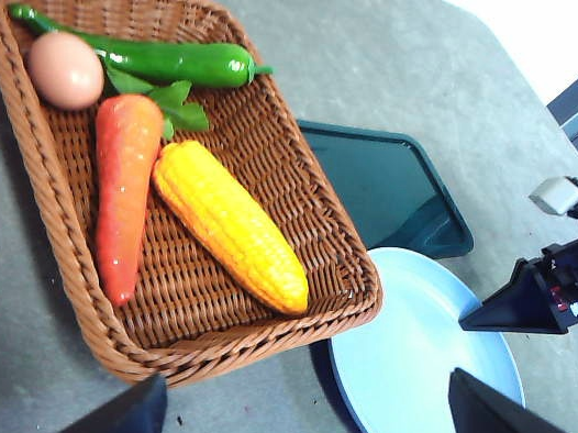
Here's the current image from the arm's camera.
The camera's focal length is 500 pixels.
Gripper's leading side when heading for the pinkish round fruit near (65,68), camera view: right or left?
Left.
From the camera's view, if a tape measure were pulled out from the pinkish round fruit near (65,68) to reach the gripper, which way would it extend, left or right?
Right.
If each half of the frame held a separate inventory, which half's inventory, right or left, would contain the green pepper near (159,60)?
Left.
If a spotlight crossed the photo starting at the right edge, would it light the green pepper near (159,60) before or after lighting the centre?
After.
